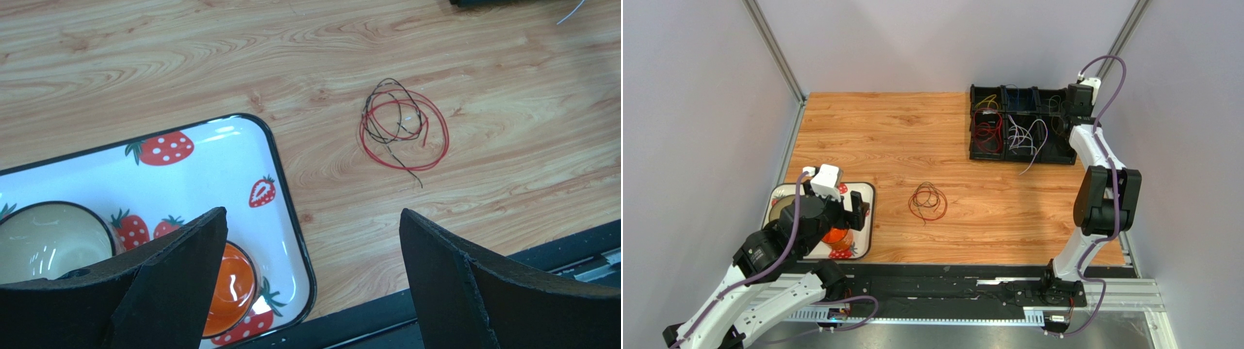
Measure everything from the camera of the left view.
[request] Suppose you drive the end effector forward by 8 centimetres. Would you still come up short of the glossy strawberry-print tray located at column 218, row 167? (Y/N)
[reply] Y
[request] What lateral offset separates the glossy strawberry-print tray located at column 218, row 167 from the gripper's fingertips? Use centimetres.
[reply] 12.2 centimetres to the left
